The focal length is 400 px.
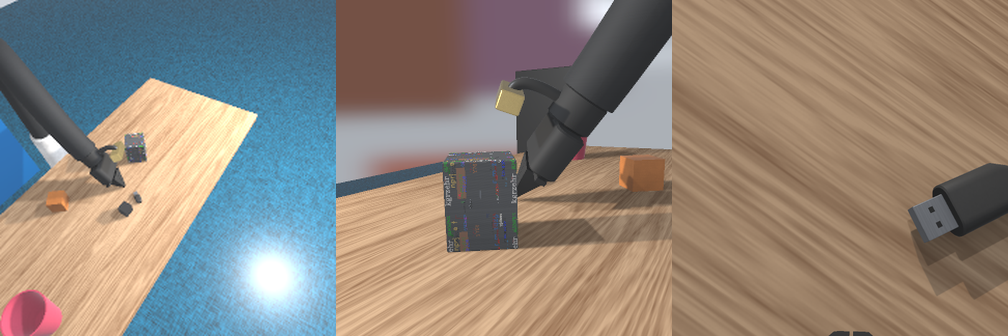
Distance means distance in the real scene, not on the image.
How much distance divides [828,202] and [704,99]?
5.4 centimetres

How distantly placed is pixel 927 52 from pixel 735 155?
0.088 metres

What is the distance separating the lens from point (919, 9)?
0.168 metres

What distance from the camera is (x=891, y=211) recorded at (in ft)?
0.437

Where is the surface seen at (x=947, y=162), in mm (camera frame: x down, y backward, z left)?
(-2, -145, -39)

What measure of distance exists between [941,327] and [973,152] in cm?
6.4

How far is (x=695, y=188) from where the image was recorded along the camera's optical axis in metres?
0.121

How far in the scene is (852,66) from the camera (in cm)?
15.0

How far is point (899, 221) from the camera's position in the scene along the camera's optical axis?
0.133 m

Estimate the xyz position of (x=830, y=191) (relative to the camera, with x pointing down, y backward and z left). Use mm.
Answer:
(8, -131, 3)

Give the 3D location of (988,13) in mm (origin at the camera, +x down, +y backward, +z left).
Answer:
(-69, -177, -66)

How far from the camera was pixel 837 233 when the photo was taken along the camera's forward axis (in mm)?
126

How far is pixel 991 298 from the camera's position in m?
0.131

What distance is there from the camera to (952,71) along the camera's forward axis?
16.0 centimetres

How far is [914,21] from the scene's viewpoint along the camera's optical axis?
16.5 centimetres

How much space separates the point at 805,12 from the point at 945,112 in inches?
2.62

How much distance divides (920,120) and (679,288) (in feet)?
0.324

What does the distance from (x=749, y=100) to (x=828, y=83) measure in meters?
0.030
